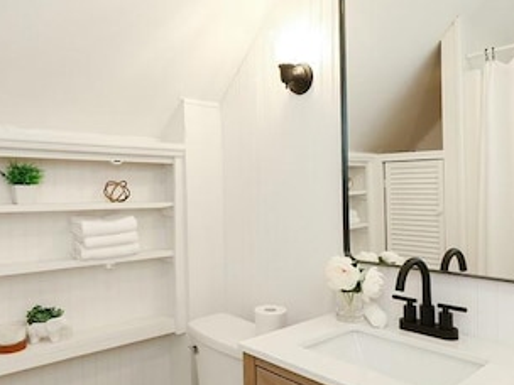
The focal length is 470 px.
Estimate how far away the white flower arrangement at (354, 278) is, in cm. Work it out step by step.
Opposite edges: (325, 269), (383, 288)
Physical size: about 19.4 cm
Size in pixels = sqrt((383 - 325)^2 + (288 - 269)^2) = 61 px
Depth = focal length * physical size / size in pixels = 470 * 19.4 / 61 = 149.5 cm
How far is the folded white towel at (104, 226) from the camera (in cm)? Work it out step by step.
Opposite edges: (71, 228), (138, 224)
Physical size: about 27.9 cm
Size in pixels = sqrt((138 - 71)^2 + (228 - 224)^2) = 67 px
Depth = focal length * physical size / size in pixels = 470 * 27.9 / 67 = 195.7 cm
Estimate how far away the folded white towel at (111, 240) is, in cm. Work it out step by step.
Opposite edges: (77, 243), (138, 236)
Physical size: about 25.6 cm
Size in pixels = sqrt((138 - 77)^2 + (243 - 236)^2) = 61 px
Depth = focal length * physical size / size in pixels = 470 * 25.6 / 61 = 197.2 cm
